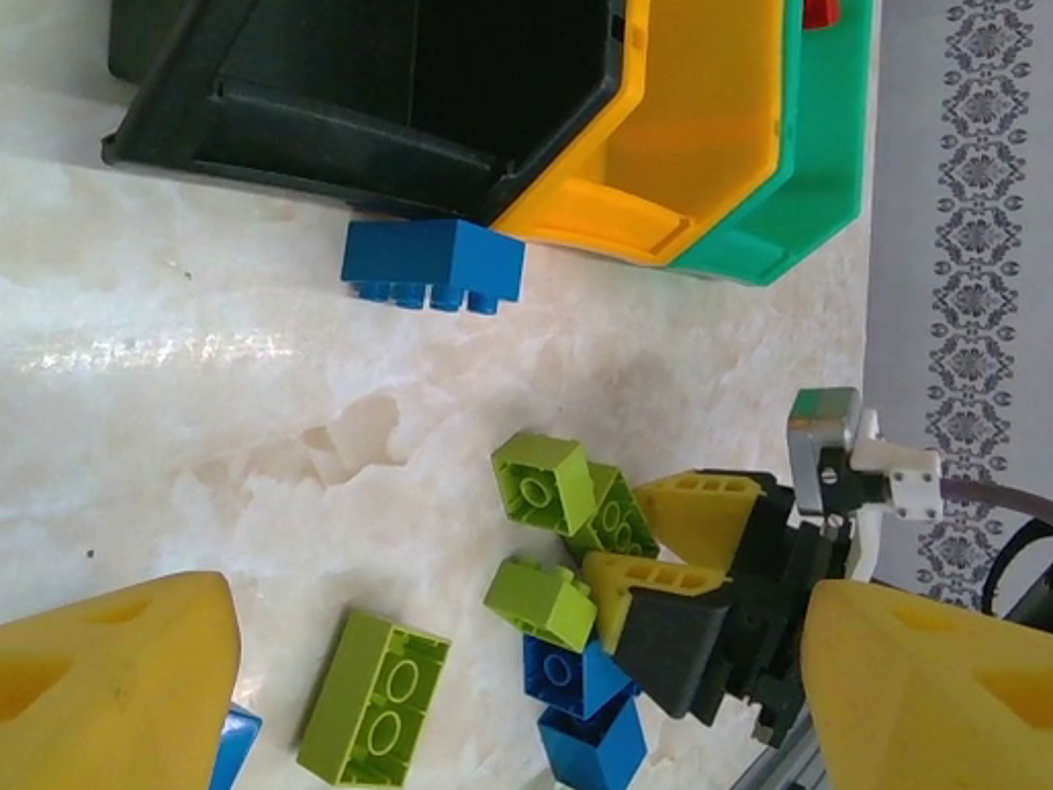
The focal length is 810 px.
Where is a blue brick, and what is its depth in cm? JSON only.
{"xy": [430, 260], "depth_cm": 23.2}
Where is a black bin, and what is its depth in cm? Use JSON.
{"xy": [211, 60], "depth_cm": 15.8}
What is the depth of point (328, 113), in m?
0.194
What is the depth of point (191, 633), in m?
0.083
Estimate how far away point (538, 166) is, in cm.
24.3
